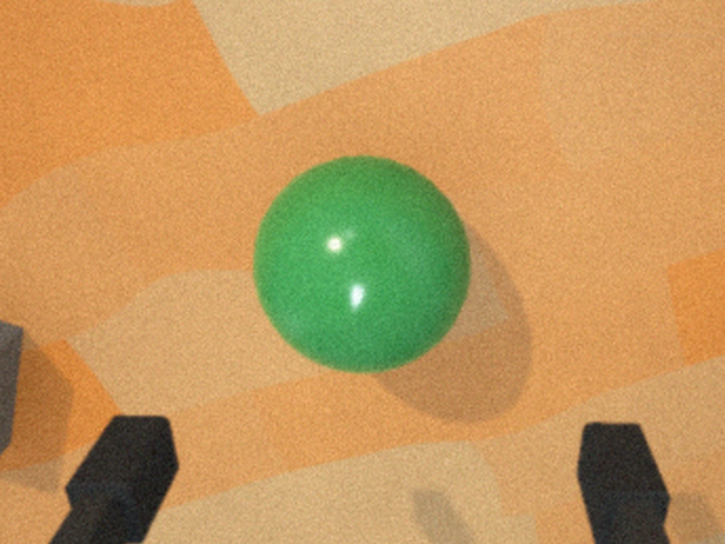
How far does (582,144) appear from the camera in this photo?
7.56 inches

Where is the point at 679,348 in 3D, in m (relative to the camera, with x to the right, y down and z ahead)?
(0.104, 0.025, 0.216)

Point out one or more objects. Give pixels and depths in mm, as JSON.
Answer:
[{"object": "ball", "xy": [361, 264], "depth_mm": 156}]

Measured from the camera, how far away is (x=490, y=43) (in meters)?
0.18

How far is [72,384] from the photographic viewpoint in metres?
0.25

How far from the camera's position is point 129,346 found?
23.8 cm

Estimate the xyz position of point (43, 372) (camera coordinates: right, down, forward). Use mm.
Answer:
(-107, 35, 246)

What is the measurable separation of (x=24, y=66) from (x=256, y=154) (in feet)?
0.21

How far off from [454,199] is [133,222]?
0.10 m

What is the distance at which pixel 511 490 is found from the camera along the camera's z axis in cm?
24.9

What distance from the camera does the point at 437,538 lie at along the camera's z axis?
0.26m

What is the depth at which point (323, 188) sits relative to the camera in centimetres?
16.4

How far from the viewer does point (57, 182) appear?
21.5 centimetres
